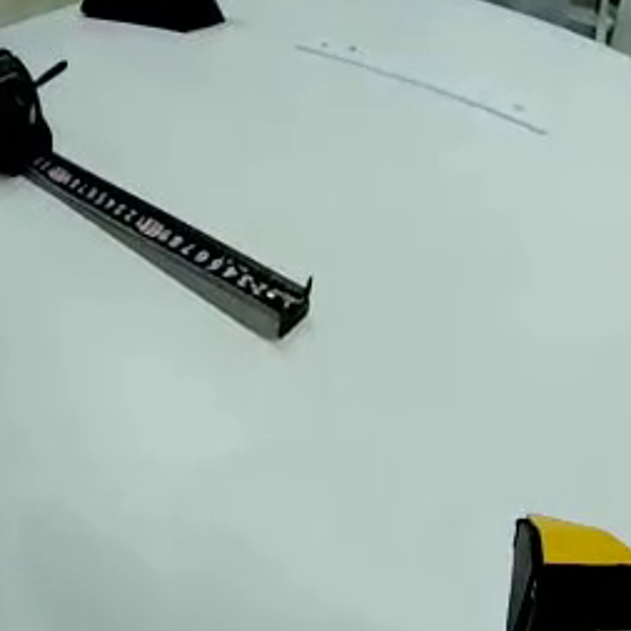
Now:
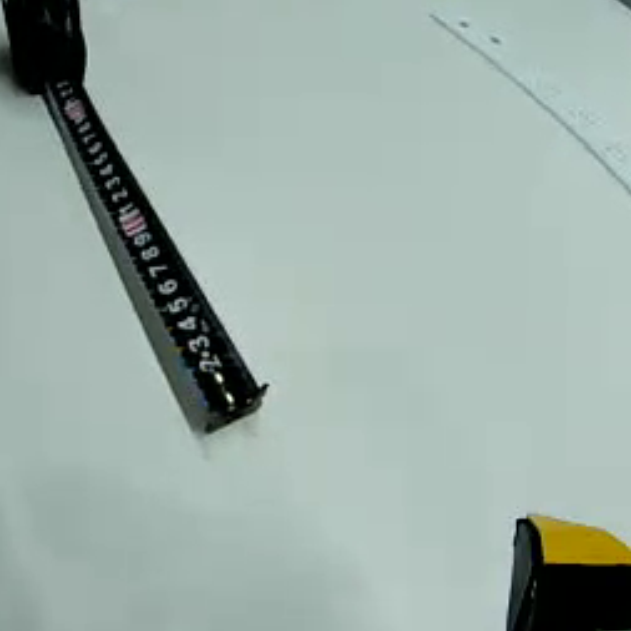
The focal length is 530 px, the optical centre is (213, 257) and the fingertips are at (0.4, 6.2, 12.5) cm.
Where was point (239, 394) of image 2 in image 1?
[292, 297]
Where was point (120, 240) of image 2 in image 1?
[148, 241]
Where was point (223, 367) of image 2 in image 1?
[271, 287]
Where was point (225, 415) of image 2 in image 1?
[288, 317]
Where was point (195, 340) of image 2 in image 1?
[241, 279]
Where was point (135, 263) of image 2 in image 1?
[167, 251]
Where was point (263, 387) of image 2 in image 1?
[307, 287]
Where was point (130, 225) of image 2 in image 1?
[150, 230]
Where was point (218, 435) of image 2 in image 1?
[288, 337]
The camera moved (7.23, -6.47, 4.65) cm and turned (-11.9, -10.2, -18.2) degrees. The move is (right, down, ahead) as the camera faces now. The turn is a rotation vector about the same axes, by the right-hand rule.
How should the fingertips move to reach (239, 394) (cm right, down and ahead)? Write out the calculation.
In image 1: (292, 297)
Lens distortion: small
Without the rotation = (292, 297) rotated by (11.9, 10.2, 18.2) degrees = (391, 227)
Disparity in y = 227 − 394 = -167 px
Pixels from centre = 227 − 257 = -30 px
Depth = (focal length × move down − pixels from centre × move ahead) ÷ disparity = (530 × (-6.47) − (-30) × 4.65) ÷ (-167) = (-3429.1 − (-139.5)) ÷ (-167) = -3289.6 ÷ (-167) = 19.7 cm
Right of the camera = (x − centre x) × depth ÷ focal length = (239 − 213) × 19.7 ÷ 530 = 1.0 cm
Down from the camera = (y − centre y) × depth ÷ focal length = (394 − 257) × 19.7 ÷ 530 = 5.1 cm
Offset = (right, down, depth) − fingertips = (1.0, 5.1, 19.7) − (0.4, 6.2, 12.5) = (0.6, -1.1, 7.2) cm
Is that point where the fingertips would close? no
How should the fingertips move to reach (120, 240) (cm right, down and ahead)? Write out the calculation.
In image 1: (148, 241)
Lens distortion: small
Without the rotation = (148, 241) rotated by (11.9, 10.2, 18.2) degrees = (267, 125)
Disparity in x = 267 − 120 = 147 px
Pixels from centre = 267 − 213 = 54 px
Depth = (focal length × move right − pixels from centre × move ahead) ÷ disparity = (530 × 7.23 − 54 × 4.65) ÷ 147 = (3831.9 − 251.1) ÷ 147 = 3580.8 ÷ 147 = 24.4 cm
Right of the camera = (x − centre x) × depth ÷ focal length = (120 − 213) × 24.4 ÷ 530 = -4.3 cm
Down from the camera = (y − centre y) × depth ÷ focal length = (240 − 257) × 24.4 ÷ 530 = -0.8 cm
Offset = (right, down, depth) − fingertips = (-4.3, -0.8, 24.4) − (0.4, 6.2, 12.5) = (-4.7, -7.0, 11.9) cm
Is that point where the fingertips would close? no
